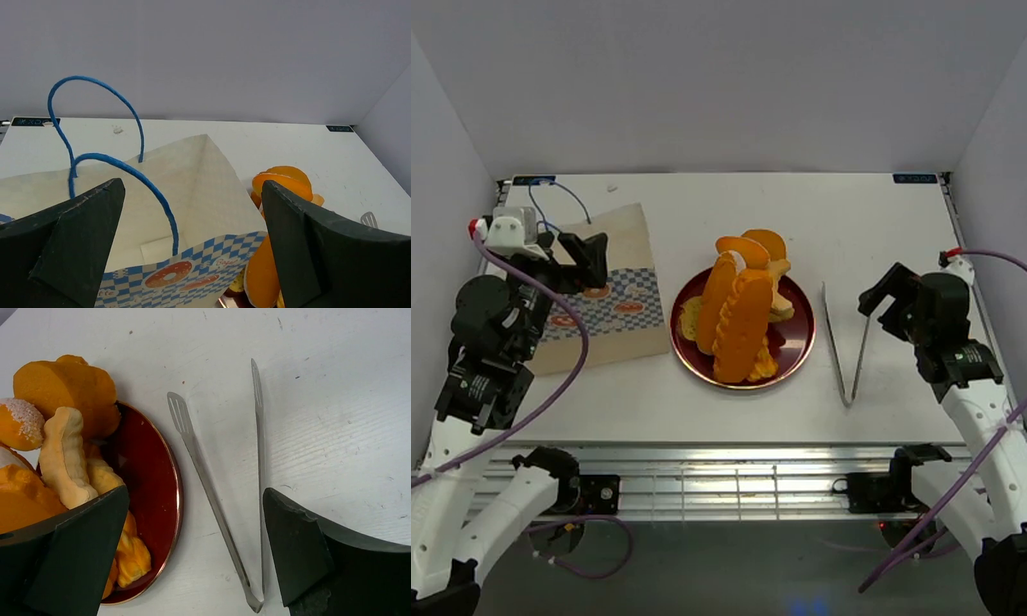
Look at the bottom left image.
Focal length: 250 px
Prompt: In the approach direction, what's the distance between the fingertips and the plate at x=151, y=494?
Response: roughly 0.112 metres

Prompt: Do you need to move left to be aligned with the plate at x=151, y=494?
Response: yes

